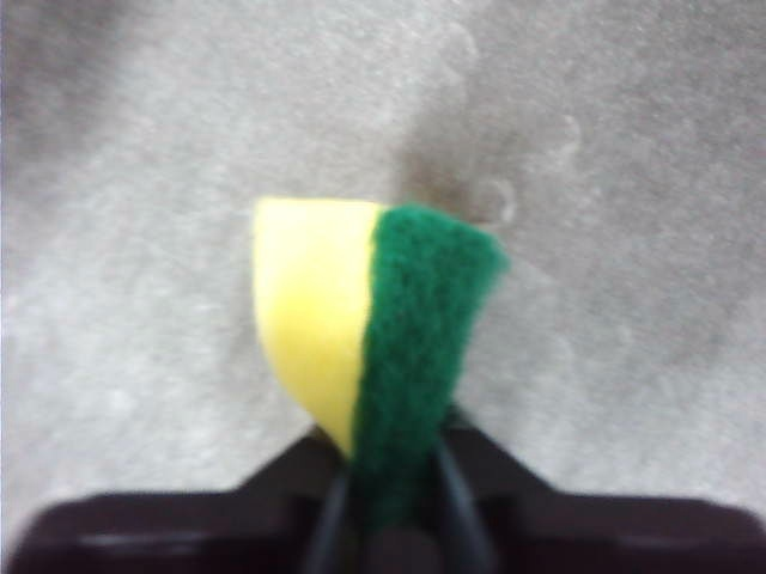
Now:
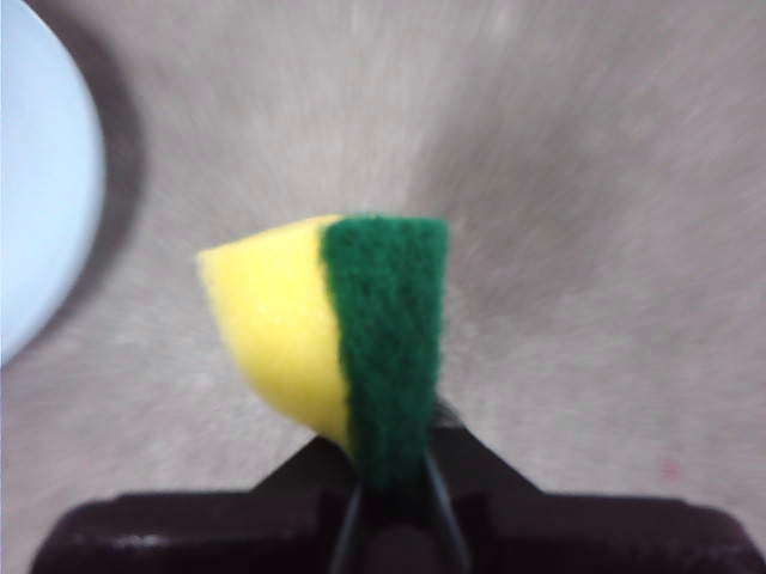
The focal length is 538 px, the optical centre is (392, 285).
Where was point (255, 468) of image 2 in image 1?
hidden
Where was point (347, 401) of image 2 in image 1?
moved
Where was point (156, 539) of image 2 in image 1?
on the gripper
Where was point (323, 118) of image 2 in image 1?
out of view
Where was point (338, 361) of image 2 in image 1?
moved
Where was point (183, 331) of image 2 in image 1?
[86, 324]
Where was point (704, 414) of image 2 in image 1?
out of view
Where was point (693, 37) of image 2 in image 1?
out of view
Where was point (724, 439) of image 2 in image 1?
out of view
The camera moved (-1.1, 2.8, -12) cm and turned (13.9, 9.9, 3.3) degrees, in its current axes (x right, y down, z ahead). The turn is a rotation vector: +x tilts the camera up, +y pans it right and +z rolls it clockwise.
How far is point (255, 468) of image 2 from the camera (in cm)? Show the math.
In image 1: hidden, so can't triangulate
Depth ≈ 24.2 cm
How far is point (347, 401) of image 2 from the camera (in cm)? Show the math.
In image 1: it moved, so can't triangulate
Depth ≈ 9.0 cm
